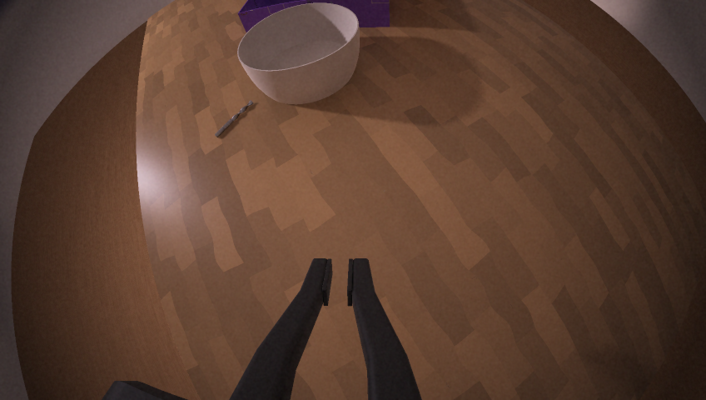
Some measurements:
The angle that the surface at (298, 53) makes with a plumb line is 90°.
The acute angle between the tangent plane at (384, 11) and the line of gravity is 0°.
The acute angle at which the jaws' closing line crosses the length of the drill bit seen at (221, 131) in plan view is 49°.
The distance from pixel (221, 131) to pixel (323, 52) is 188 mm.
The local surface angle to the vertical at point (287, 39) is 15°.
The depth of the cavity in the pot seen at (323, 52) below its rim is 65 mm.
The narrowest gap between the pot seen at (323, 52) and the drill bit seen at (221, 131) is 20 mm.
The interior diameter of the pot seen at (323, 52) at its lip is 156 mm.
